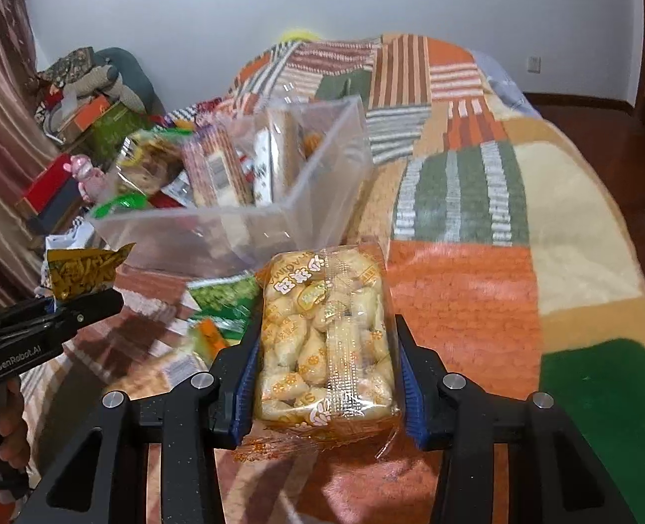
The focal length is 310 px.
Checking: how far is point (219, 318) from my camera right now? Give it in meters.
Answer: 0.184 m
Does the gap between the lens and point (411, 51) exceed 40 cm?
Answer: yes
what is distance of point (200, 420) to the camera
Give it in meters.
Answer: 0.064 m
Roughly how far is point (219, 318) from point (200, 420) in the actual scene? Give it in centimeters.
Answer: 12.5 cm
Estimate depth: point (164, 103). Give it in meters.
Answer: 1.512 m
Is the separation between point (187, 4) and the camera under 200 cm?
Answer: yes
